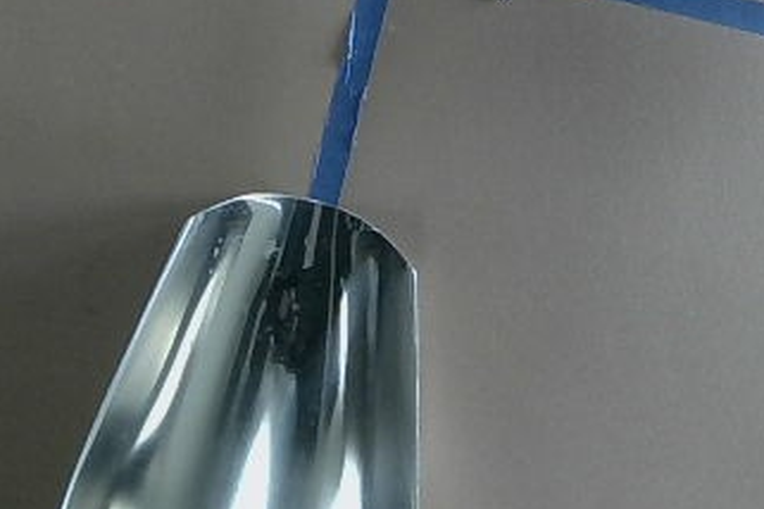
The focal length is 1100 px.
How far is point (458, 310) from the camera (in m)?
0.342
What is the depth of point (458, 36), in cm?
34.6
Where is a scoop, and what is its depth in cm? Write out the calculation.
Pixel: (241, 503)
Edges: (86, 443), (415, 443)
Size in the image = 415 - 86 = 329 px
Physical size ≈ 9.4 cm
Depth = focal length · physical size / size in the image = 1100 · 9.4 / 329 = 31.4 cm
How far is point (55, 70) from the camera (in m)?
0.343
